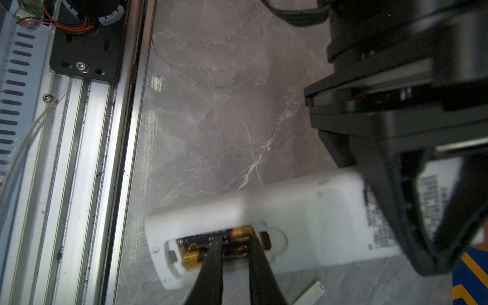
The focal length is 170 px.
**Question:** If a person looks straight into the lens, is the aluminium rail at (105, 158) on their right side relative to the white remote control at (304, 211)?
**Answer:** yes

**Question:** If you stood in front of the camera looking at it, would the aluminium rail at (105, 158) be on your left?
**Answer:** no

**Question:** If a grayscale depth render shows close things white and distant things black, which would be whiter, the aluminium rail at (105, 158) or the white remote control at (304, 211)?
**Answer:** the white remote control

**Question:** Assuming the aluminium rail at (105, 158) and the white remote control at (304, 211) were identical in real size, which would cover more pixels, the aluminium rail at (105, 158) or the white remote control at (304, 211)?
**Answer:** the white remote control

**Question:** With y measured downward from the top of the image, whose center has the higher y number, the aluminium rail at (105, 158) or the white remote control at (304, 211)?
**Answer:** the white remote control

